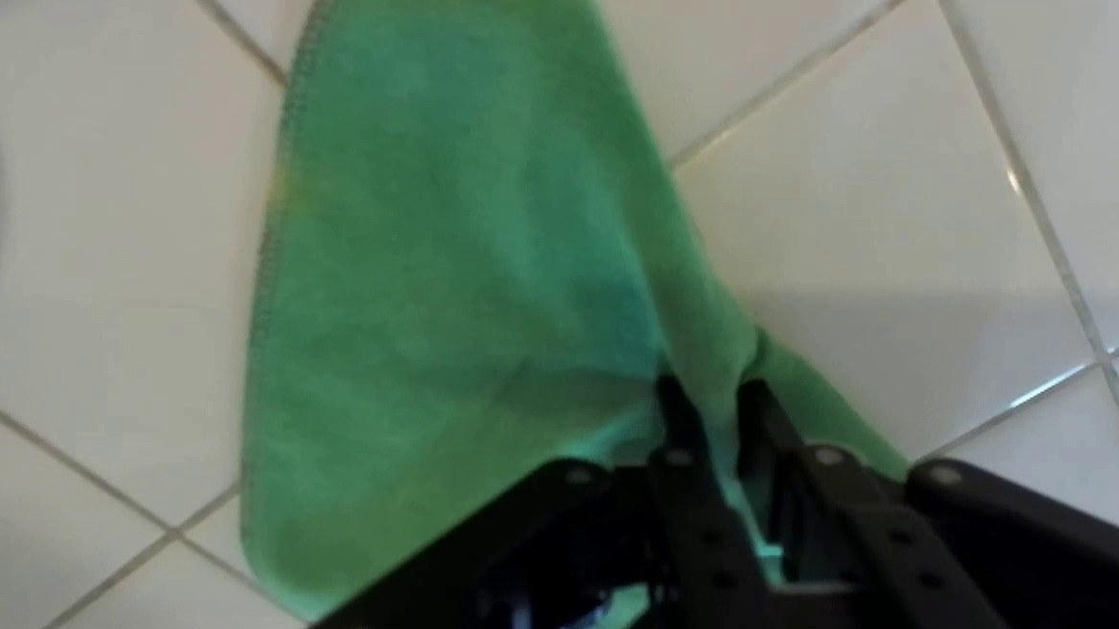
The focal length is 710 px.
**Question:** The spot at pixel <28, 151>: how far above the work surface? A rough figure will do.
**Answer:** Its height is 0 centimetres.

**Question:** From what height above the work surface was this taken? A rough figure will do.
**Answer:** The camera is at 15 centimetres.

